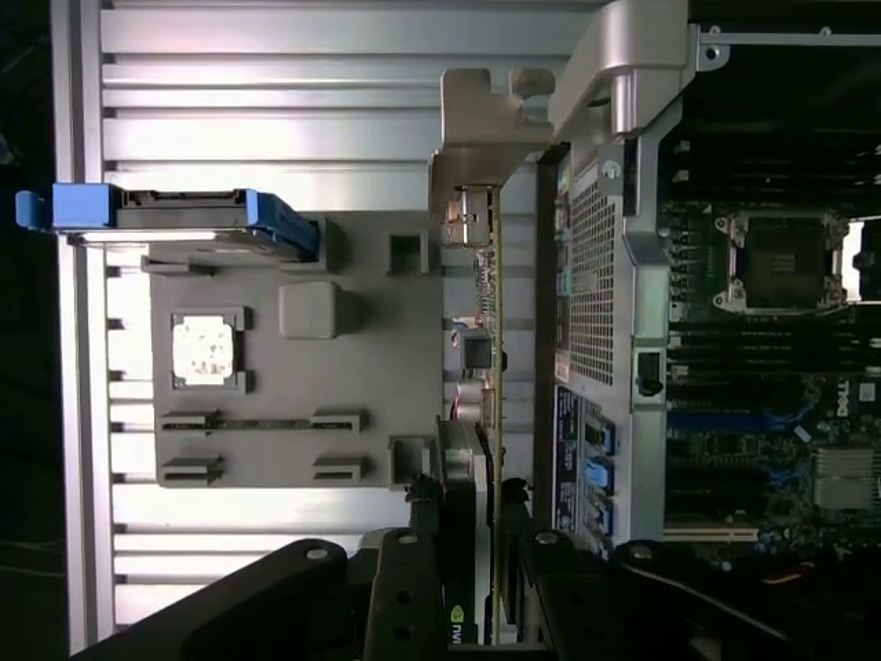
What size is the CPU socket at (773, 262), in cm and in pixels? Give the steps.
Physical size ≈ 8.1 cm
Opposite edges: (729, 262), (841, 264)
Apparent size = √((841 − 729)² + (264 − 262)²) = 112 px
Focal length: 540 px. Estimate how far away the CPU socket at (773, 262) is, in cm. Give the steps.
Distance = focal length × physical size ÷ apparent size = 540 × 8.1 ÷ 112 = 39.1 cm
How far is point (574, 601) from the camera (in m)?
0.084
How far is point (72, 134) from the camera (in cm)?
41.2
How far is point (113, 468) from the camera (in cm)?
42.1
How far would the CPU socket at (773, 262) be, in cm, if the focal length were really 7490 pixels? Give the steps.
Distance = focal length × physical size ÷ apparent size = 7490 × 8.1 ÷ 112 = 541.7 cm
